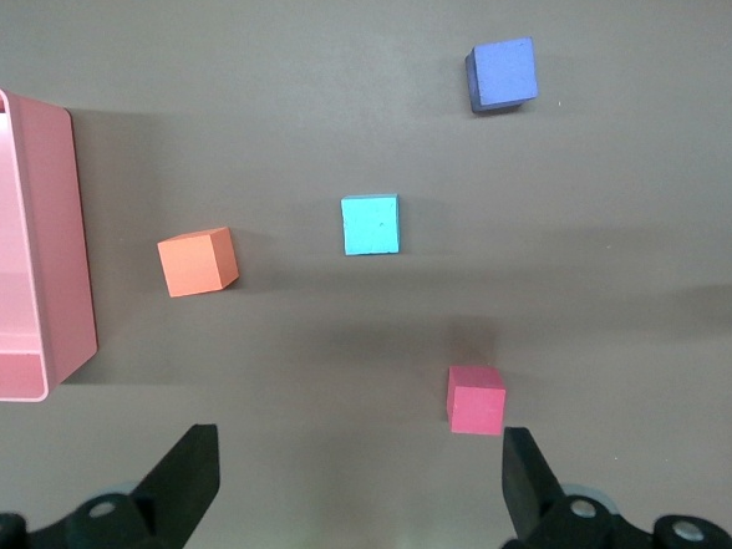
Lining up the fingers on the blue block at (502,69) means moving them 119mm right and 221mm up.
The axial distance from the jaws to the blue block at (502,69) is 339mm.
